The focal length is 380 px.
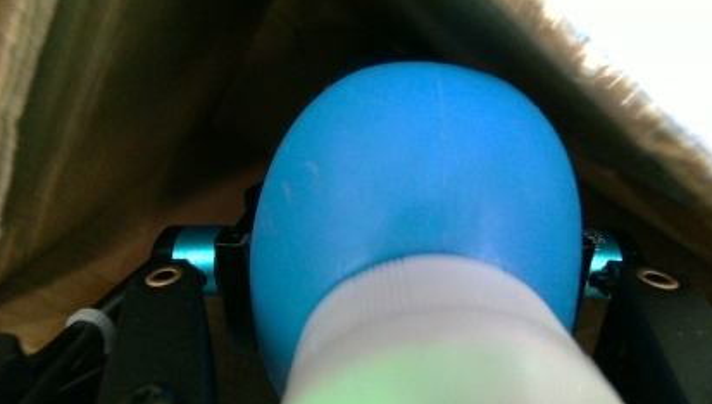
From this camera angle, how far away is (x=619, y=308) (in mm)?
72

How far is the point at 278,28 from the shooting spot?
0.198 meters

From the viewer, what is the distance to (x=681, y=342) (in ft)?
0.195

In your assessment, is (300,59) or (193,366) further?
(300,59)

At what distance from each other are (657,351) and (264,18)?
20.3cm

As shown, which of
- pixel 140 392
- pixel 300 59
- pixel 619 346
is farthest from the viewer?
pixel 300 59

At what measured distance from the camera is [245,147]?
0.705 feet

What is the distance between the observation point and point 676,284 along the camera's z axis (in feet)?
0.238

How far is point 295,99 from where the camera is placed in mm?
211

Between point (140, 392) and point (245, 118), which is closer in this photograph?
point (140, 392)

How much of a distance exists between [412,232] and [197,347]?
0.039m

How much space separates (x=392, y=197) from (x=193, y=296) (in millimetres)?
41

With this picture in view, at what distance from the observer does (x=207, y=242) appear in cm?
8.6

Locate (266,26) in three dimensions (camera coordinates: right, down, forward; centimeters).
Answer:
(-4.8, -9.3, 19.7)

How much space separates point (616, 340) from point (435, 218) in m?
0.045

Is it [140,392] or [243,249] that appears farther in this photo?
[243,249]

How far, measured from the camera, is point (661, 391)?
0.183ft

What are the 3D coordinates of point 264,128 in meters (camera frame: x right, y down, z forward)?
(-0.053, -0.043, 0.217)

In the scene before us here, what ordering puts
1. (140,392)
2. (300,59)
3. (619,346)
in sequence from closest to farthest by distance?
(140,392), (619,346), (300,59)

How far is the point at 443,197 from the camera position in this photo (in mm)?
64

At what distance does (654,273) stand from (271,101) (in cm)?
18.8

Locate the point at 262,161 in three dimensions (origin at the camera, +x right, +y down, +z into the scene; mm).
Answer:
(-53, -23, 215)
